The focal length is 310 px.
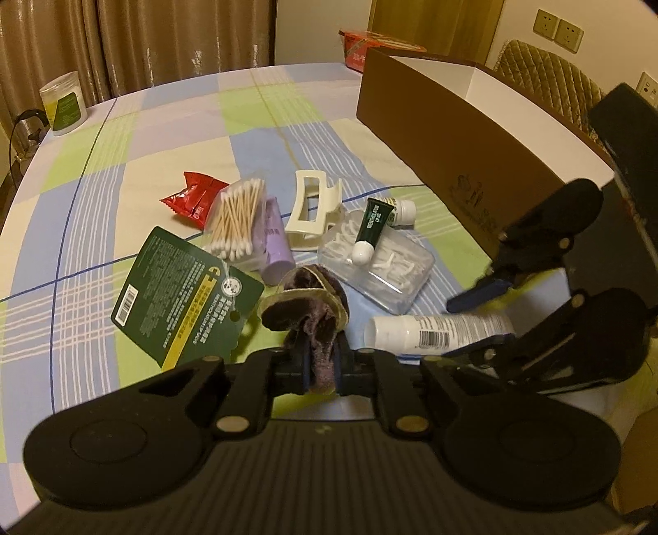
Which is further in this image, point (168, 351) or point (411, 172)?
point (411, 172)

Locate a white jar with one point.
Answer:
(64,103)

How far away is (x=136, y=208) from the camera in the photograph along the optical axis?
278 millimetres

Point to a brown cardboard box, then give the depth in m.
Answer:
(460,136), 0.264 m

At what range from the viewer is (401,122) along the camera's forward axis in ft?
1.12

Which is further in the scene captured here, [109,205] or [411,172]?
[411,172]

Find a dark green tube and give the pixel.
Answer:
(371, 231)

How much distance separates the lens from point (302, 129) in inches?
15.44

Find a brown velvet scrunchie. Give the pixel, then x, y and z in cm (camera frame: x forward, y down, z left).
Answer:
[306, 306], at (14.5, 2.1, 0.8)

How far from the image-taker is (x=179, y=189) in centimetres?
29.9

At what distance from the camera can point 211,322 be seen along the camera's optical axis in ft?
0.63

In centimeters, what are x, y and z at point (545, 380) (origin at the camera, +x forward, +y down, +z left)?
(11.5, 6.0, -11.1)

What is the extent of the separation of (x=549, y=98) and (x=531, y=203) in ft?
2.39

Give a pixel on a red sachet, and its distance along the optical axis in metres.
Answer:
(193,197), 0.263 metres

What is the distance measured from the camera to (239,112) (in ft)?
1.35

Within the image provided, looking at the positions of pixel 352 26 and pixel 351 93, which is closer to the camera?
pixel 351 93

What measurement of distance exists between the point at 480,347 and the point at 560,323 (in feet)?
0.19

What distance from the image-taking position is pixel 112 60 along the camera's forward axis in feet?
2.89

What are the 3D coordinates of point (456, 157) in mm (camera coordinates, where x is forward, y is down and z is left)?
(281, -107, -137)

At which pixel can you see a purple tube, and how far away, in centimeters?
[276, 243], 23.3 centimeters

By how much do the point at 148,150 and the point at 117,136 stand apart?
9.6 cm

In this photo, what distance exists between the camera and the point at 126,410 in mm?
56

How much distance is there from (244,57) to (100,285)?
1.41 m
